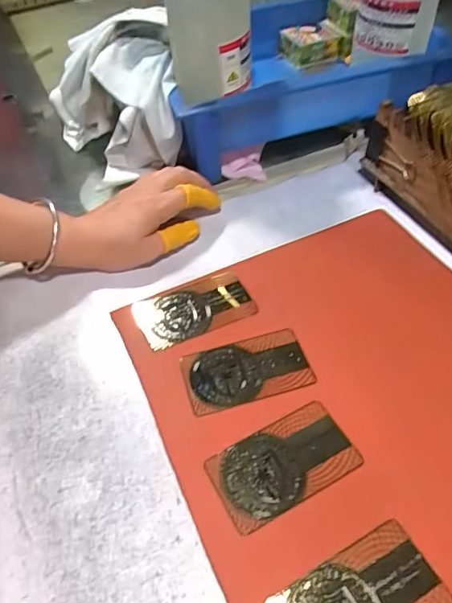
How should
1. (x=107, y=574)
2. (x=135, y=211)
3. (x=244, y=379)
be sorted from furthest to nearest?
(x=135, y=211)
(x=244, y=379)
(x=107, y=574)

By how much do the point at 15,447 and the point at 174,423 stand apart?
10.5cm

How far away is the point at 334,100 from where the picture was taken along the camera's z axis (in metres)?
0.471

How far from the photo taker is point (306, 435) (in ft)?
1.011

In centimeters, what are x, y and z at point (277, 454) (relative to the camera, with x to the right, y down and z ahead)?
(3.1, 9.3, 30.0)

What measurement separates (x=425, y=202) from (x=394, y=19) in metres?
0.172

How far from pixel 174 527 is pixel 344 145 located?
1.352 ft

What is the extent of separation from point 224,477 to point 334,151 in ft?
1.210

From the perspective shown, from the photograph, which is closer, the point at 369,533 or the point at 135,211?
the point at 369,533

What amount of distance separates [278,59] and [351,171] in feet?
0.673

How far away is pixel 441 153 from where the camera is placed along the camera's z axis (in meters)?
0.378

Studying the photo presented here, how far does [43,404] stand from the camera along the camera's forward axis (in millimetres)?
338

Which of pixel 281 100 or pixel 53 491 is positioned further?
pixel 281 100

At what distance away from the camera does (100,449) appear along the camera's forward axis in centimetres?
31.5

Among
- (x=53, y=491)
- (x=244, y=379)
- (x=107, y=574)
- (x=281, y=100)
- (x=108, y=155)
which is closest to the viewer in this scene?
(x=107, y=574)

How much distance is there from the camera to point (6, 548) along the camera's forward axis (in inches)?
10.92

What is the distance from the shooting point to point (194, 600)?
0.856 ft

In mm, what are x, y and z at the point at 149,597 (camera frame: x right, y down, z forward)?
(-41, 158, 263)

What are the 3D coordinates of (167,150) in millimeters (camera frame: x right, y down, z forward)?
(-57, -147, 467)

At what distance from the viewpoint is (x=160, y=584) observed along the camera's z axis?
26.7 cm

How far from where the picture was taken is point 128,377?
0.349 metres

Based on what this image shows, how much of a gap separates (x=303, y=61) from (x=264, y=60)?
0.172 ft

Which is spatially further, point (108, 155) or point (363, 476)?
point (108, 155)
